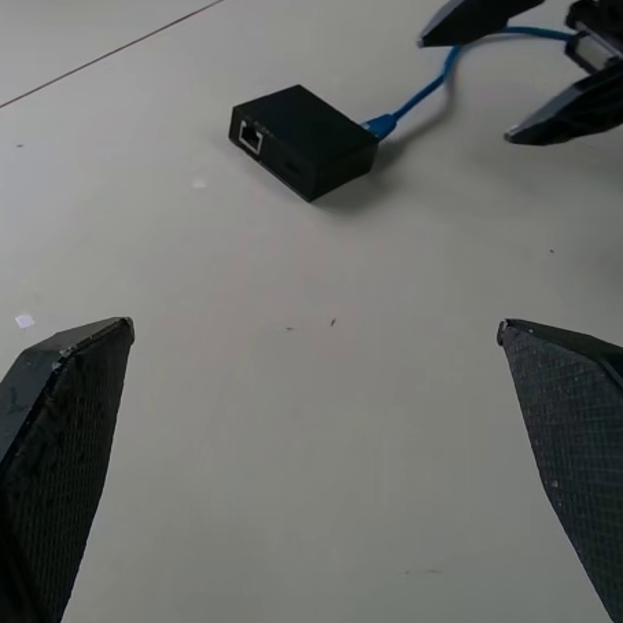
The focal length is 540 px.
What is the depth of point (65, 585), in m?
0.07
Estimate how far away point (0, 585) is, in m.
0.06
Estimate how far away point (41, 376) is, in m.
0.07
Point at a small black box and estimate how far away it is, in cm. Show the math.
Position in the image: (309, 143)
Edges: (254, 100), (352, 177)
Span in pixels = √((352 - 254)² + (177 - 100)²) = 125 px
Actual span ≈ 6.3 cm
Distance = focal length × actual span / span in pixels = 540 × 6.3 / 125 = 27.2 cm
